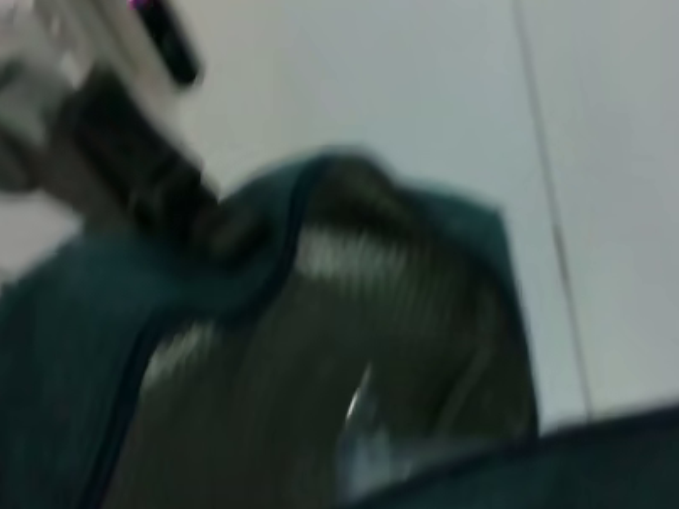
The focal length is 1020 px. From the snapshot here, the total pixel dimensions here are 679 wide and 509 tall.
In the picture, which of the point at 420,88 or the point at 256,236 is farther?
the point at 420,88

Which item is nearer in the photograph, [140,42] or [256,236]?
[256,236]

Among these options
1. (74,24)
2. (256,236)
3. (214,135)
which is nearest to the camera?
(256,236)

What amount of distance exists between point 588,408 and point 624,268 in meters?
0.119

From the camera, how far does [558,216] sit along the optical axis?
2.259ft

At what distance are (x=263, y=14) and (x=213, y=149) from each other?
228mm

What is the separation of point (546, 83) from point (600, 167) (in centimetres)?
6.8

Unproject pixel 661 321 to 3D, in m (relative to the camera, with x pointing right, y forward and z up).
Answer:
(0.204, 0.634, -0.042)

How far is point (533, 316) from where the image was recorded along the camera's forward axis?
2.416 feet

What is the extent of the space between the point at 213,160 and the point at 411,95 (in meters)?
0.423

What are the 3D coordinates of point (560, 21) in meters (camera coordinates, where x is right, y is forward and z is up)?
(0.139, 0.642, 0.147)

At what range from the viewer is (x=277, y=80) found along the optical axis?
98.5cm

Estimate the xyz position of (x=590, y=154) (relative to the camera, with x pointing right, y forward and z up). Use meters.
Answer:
(0.161, 0.648, 0.064)

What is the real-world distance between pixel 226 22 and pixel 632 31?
0.546 metres

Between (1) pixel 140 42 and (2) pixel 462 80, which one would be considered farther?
(2) pixel 462 80

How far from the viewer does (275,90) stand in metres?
0.990

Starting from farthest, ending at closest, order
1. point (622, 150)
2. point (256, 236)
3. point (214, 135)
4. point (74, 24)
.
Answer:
1. point (214, 135)
2. point (622, 150)
3. point (74, 24)
4. point (256, 236)

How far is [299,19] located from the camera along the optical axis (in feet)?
3.009

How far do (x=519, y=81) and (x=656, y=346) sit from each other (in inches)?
7.83

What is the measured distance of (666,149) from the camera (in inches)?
23.47

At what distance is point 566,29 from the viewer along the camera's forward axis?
640 millimetres

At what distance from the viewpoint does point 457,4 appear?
724 millimetres

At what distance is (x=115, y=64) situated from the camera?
485 mm
